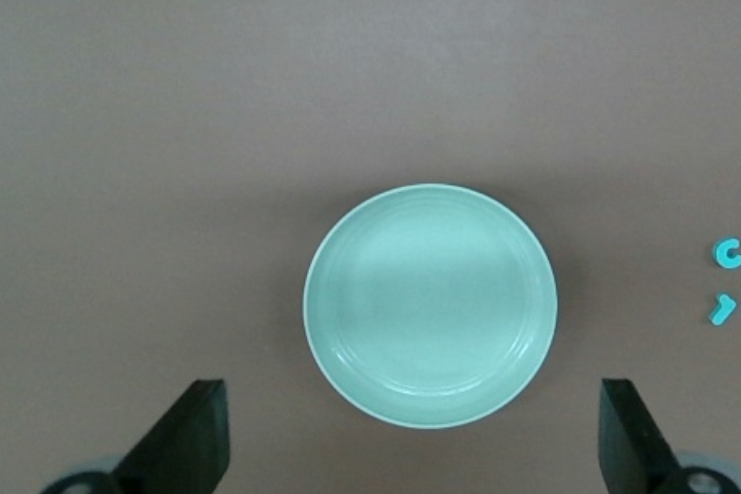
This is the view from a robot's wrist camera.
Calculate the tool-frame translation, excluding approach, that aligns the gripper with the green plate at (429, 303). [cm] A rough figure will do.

left: 1 / down: 9

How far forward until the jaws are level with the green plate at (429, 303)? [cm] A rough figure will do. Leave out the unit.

34

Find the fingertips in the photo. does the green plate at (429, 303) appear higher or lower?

higher

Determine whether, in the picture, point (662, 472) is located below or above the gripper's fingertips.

below

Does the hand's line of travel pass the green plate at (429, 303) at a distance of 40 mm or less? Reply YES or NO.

NO

